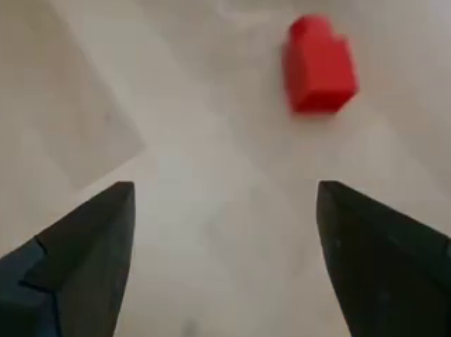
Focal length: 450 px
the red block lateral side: Right
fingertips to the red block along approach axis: 16.1 cm
